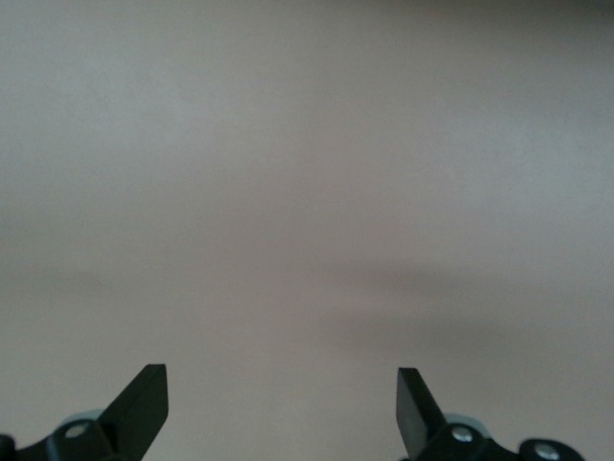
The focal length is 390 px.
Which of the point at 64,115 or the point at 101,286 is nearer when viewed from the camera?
the point at 64,115

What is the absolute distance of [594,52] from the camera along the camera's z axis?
521mm

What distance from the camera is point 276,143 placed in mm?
526

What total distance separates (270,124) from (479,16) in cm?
31.0

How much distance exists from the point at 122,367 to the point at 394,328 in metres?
0.401

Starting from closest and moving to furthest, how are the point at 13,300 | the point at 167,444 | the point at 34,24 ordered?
the point at 34,24
the point at 13,300
the point at 167,444

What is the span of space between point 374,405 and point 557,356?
291mm

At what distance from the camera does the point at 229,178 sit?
530 mm

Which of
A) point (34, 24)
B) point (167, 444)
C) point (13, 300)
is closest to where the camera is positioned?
point (34, 24)

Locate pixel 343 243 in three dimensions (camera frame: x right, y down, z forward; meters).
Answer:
(0.052, 0.018, 0.550)

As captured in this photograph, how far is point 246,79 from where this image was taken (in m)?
0.513

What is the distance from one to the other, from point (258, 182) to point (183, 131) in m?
0.118

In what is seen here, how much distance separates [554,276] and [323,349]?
357 millimetres

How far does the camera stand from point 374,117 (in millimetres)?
525

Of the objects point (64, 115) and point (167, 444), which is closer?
point (64, 115)

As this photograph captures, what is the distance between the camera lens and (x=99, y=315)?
0.555 meters

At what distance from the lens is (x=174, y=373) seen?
57.2 centimetres

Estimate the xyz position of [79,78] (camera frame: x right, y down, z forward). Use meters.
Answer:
(-0.295, -0.197, 0.507)

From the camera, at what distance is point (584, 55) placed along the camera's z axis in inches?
20.51

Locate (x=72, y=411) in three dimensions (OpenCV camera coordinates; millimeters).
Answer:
(-348, 269, 575)

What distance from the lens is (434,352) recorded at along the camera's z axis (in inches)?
22.77

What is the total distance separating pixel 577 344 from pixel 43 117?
82.5 centimetres
